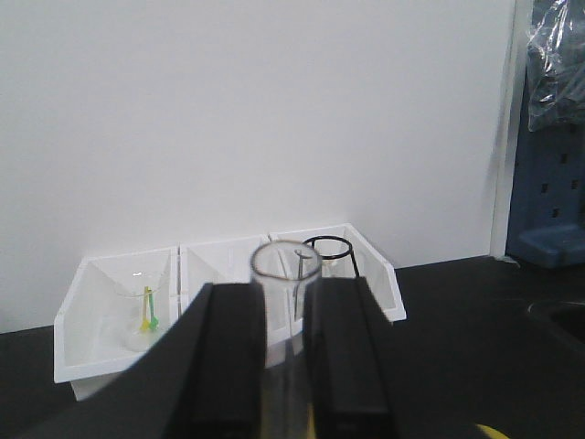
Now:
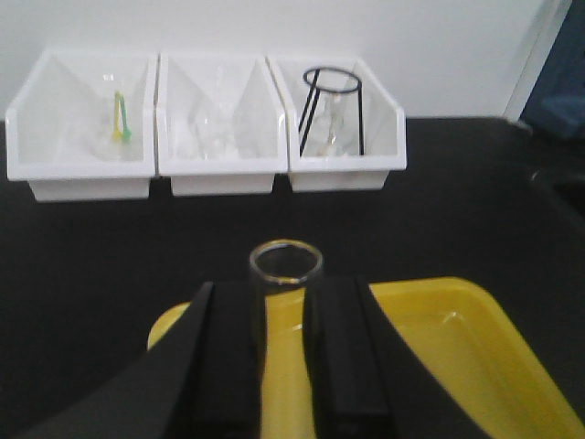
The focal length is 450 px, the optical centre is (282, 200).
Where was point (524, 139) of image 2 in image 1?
[513, 273]
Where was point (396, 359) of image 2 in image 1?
on the gripper
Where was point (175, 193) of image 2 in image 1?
hidden
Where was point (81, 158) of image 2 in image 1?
[115, 351]
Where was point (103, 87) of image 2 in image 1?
[133, 283]
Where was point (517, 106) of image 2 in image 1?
[500, 243]
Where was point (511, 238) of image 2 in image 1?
[520, 372]
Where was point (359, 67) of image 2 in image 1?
[349, 231]
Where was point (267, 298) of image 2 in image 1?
on the gripper
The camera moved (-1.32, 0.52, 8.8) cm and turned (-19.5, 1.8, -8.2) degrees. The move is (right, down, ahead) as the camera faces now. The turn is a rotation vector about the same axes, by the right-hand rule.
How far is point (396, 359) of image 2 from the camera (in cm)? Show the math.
In image 1: it moves with the camera, so can't triangulate
Depth ≈ 8.1 cm
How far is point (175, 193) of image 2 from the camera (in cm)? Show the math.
In image 1: hidden, so can't triangulate
Depth ≈ 57.4 cm
